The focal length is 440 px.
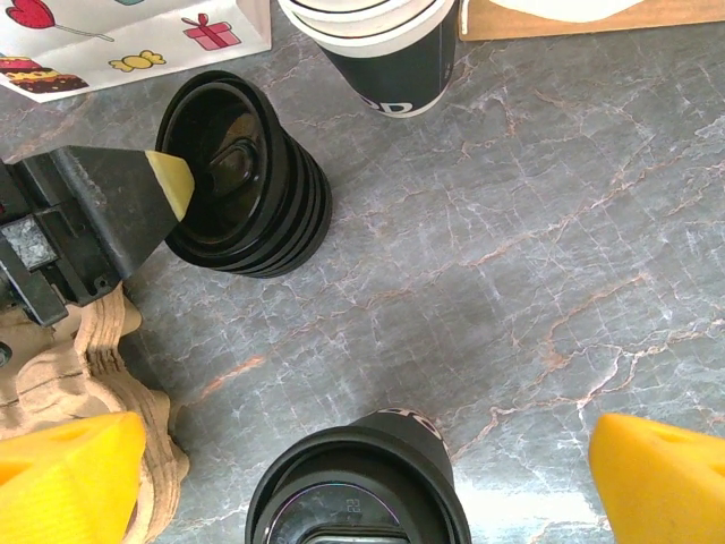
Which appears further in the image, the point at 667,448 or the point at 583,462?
the point at 583,462

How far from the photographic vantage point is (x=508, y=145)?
0.27m

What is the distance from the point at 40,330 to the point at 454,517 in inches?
12.02

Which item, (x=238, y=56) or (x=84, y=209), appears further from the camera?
(x=238, y=56)

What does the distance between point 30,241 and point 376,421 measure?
174mm

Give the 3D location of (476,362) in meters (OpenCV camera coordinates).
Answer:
(0.066, 0.057, 0.267)

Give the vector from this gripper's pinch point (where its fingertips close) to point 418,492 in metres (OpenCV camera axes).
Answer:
(0.018, 0.046, 0.066)

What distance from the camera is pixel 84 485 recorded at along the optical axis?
7.5 centimetres

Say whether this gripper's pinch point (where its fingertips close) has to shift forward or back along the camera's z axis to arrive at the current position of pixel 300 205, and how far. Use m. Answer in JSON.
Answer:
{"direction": "forward", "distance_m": 0.140}

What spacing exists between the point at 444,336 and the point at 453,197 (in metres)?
0.09

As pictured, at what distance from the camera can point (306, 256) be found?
10.82 inches

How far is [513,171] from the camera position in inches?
10.64

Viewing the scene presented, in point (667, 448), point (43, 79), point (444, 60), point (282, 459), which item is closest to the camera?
point (667, 448)

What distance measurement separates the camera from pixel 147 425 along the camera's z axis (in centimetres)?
25.6

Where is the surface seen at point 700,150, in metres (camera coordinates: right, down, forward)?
(0.188, -0.066, 0.247)

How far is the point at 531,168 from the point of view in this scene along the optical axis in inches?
10.54

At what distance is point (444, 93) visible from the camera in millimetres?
285

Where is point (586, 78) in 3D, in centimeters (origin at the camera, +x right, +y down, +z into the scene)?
(13.2, -11.4, 26.4)

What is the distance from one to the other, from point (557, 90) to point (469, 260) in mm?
116

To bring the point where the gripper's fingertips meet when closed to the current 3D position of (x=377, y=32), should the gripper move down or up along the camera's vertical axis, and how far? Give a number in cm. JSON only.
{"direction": "up", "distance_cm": 13.1}

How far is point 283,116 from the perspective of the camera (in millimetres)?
311

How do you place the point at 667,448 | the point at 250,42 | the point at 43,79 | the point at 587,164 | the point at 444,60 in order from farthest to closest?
the point at 43,79, the point at 250,42, the point at 587,164, the point at 444,60, the point at 667,448

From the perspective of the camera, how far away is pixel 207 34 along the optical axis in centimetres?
29.5

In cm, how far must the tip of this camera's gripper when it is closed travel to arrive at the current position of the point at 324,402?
20.3

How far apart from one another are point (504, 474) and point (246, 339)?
0.18m

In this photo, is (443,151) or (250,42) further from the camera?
(250,42)

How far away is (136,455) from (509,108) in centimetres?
26.7
